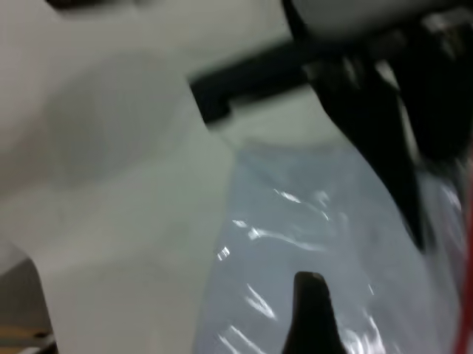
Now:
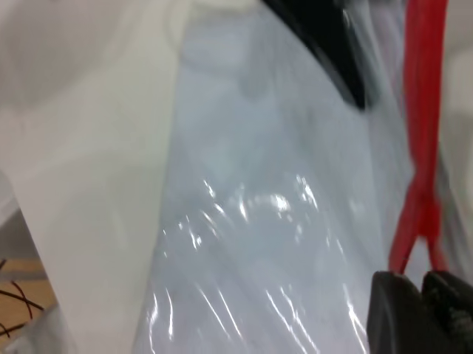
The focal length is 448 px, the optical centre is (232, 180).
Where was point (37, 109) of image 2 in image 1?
[77, 199]
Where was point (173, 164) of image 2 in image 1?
[215, 280]
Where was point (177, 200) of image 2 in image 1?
[215, 318]
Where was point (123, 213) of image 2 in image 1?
[155, 322]
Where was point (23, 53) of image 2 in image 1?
[70, 142]
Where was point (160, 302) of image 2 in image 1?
out of view
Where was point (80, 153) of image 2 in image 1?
[116, 251]
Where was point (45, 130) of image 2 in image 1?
[82, 222]
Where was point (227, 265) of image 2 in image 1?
out of view
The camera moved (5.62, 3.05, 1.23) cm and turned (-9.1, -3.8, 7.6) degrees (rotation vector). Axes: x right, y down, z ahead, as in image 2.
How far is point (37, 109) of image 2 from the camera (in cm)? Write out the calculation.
Same point in image 1: (77, 199)
Lens distortion: small
Without the rotation = (77, 199) rotated by (9.1, 3.8, -7.6) degrees = (108, 146)
Shift in x = 108 - 37 = 71 px
Pixels from centre = 108 - 232 = -124 px
Depth = (focal length · move right - pixels from centre · move ahead) / shift = (448 · 5.62 - (-124) · 1.23) / 71 = (2517.76 - (-152.52)) / 71 = 2670.28 / 71 = 37.6 cm
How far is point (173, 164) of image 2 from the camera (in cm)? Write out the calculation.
Same point in image 1: (215, 280)
Lens distortion: small
Without the rotation = (215, 280) rotated by (9.1, 3.8, -7.6) degrees = (253, 207)
Shift in x = 253 - 173 = 80 px
Pixels from centre = 253 - 232 = 21 px
Depth = (focal length · move right - pixels from centre · move ahead) / shift = (448 · 5.62 - 21 · 1.23) / 80 = (2517.76 - 25.83) / 80 = 2491.93 / 80 = 31.1 cm
